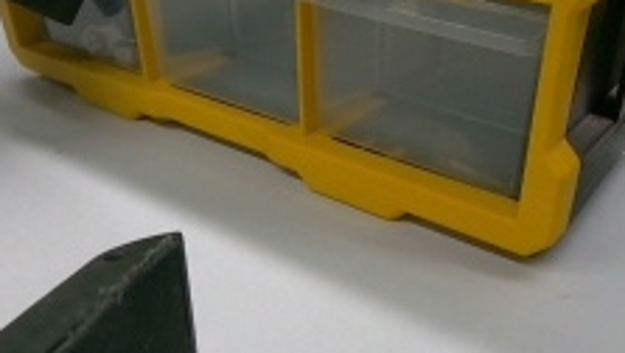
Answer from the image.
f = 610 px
Let me know the depth of pixel [144, 113]. Answer in millimetres. Roughly is fine. Answer: Roughly 401 mm from the viewpoint.
Does the camera see pixel [606, 287] at a greater distance than pixel [379, 242]? (Y/N) Answer: N.
Where along the depth axis is pixel [612, 124], counting from the camera, in millimetres? Roughly is fine. Answer: Its depth is about 260 mm.
Depth reading at pixel [127, 32], in millimetres? Roughly is fine. Answer: It's roughly 385 mm from the lens.
